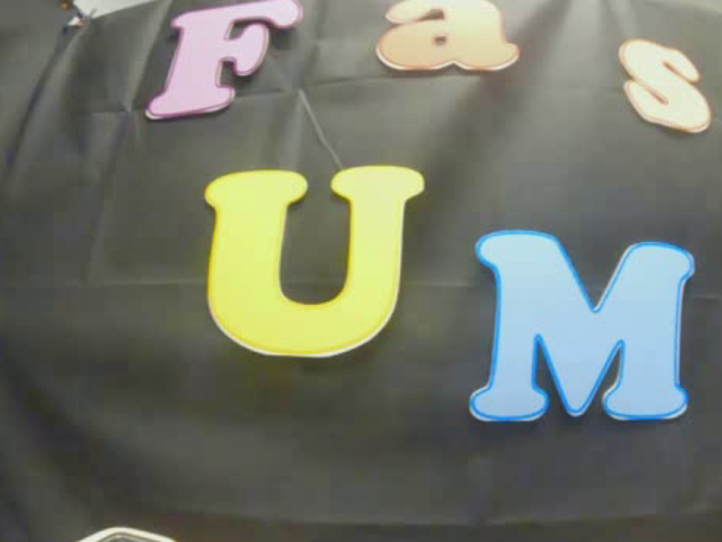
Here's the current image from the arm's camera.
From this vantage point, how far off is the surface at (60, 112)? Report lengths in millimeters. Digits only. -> 906
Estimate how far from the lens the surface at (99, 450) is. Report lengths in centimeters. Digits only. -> 72.7
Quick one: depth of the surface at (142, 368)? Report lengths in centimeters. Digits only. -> 74.7
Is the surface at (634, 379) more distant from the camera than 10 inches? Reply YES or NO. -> YES
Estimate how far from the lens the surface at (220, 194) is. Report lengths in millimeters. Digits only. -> 812
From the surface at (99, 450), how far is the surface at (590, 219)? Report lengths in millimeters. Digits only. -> 928
